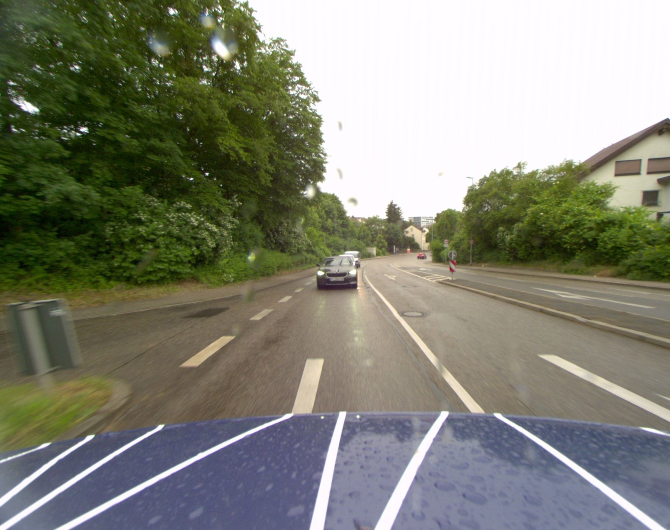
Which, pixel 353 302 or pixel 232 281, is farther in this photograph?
pixel 232 281

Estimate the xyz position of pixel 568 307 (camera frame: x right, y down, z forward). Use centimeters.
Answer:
(629, 114, 798)

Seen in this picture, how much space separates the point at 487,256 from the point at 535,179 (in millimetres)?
9951

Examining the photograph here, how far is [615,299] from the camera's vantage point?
32.0ft

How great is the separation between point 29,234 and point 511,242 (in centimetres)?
2920

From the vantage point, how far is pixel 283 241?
2492 cm

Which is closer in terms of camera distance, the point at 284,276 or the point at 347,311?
the point at 347,311

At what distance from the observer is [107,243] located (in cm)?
1118

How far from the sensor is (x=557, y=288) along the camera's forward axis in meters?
13.0

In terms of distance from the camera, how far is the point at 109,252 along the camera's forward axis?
38.7 ft

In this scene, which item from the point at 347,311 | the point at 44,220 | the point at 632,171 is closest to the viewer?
the point at 347,311

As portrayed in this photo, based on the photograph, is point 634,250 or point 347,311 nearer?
point 347,311

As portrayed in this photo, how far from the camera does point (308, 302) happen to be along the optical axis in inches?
424

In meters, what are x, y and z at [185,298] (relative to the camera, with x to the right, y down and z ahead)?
(-5.88, 1.32, 12.01)

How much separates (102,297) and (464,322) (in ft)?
38.1

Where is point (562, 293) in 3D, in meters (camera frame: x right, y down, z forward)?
(8.67, 1.08, 11.31)

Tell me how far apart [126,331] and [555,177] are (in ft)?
92.4

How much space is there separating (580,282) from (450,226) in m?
45.1

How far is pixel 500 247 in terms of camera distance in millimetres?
30624

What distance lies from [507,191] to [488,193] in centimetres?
168

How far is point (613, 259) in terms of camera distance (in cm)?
1714

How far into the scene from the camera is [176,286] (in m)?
13.2

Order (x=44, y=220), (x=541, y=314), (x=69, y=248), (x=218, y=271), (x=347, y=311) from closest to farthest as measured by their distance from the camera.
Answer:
1. (x=541, y=314)
2. (x=347, y=311)
3. (x=69, y=248)
4. (x=44, y=220)
5. (x=218, y=271)
